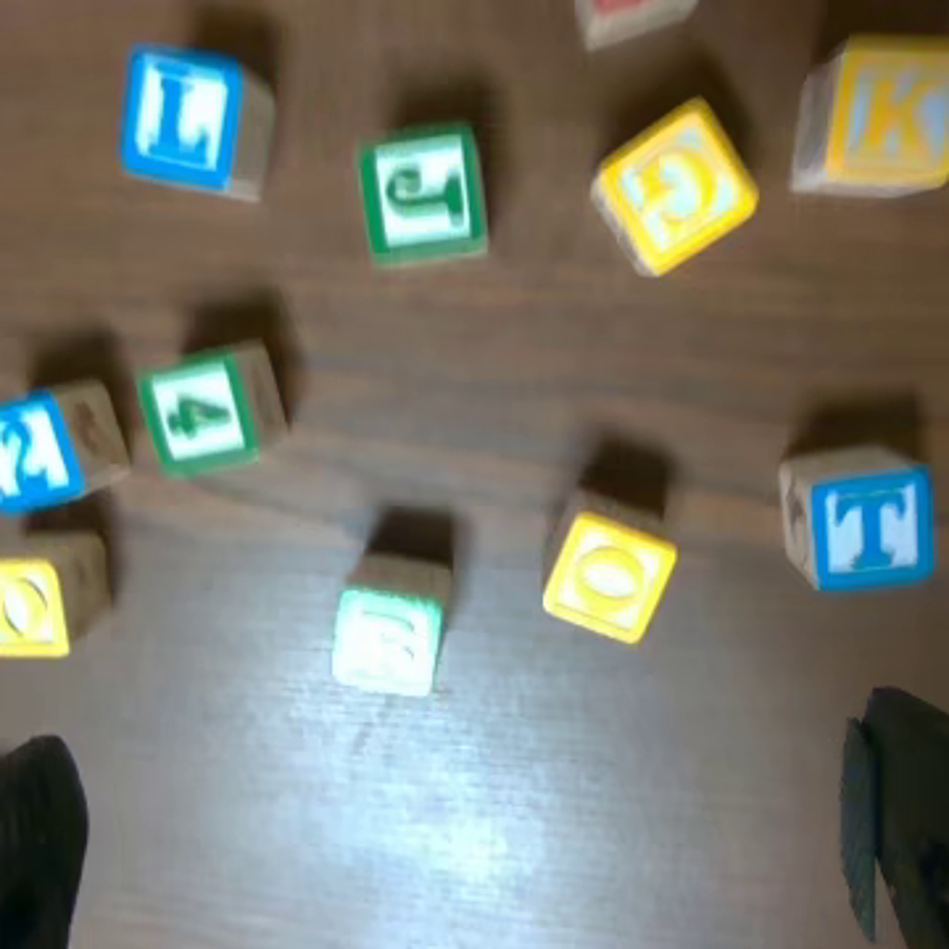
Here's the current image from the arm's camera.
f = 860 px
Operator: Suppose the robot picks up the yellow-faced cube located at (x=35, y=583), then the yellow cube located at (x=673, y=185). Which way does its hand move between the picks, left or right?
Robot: right
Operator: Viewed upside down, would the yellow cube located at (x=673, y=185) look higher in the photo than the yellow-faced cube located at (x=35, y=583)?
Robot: no
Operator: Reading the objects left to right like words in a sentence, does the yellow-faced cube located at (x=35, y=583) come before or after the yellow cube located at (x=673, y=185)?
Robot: before
